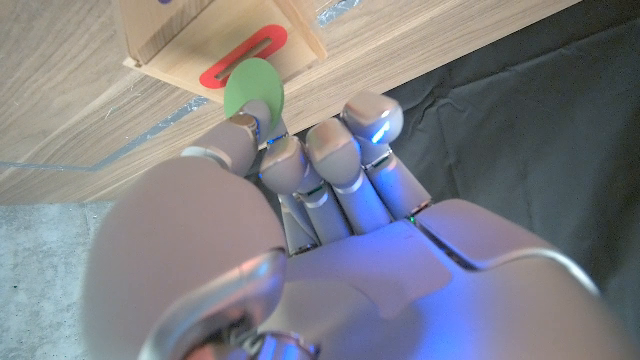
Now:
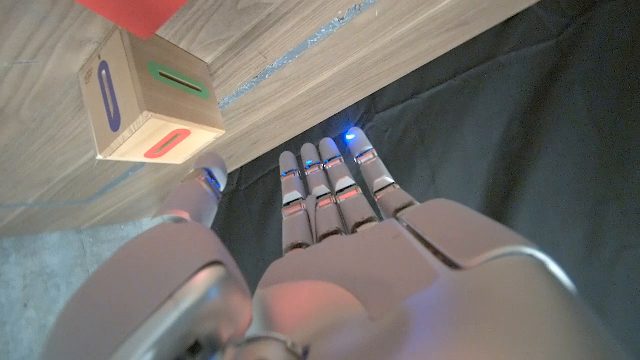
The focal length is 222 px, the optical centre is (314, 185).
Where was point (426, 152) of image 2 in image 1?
[517, 139]
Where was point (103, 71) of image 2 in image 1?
out of view
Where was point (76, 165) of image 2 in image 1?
[82, 114]
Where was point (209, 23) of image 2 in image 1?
out of view
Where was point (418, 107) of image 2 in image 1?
[511, 82]
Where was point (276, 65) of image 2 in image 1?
out of view
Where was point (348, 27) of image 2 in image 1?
out of view
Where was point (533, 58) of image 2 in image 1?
out of view
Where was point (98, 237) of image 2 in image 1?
[104, 213]
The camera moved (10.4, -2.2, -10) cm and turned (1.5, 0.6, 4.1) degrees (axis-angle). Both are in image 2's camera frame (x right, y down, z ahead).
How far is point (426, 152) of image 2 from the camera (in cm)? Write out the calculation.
Same point in image 1: (517, 139)
Lens distortion: small
Corrected for the turn = (517, 139) rotated by (-1.5, -0.6, -4.1) degrees = (508, 131)
Disparity in x = 508 - 426 = 82 px
Pixels from centre = 508 - 314 = 194 px
Depth = (focal length × move right - pixels from centre × move ahead) / disparity = (222 × 10.4 - 194 × (-10)) / 82 = (2308.8 - (-1940)) / 82 = 4248.8 / 82 = 51.8 cm
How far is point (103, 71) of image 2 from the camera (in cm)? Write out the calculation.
Same point in image 1: out of view, so can't triangulate
Depth by eye ≈ 21.5 cm
